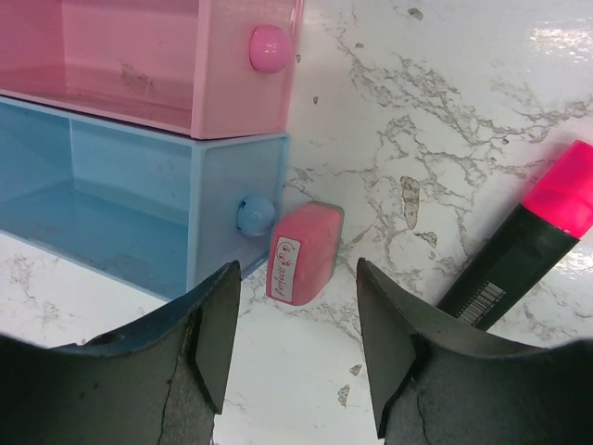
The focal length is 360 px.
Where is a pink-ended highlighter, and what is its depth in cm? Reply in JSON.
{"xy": [548, 222], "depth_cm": 14.8}
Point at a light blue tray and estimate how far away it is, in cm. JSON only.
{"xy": [136, 204], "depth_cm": 24.7}
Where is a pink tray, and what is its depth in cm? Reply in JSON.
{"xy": [202, 69], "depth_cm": 13.2}
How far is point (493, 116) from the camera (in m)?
0.161
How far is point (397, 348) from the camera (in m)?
0.085
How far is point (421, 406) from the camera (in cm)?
6.9
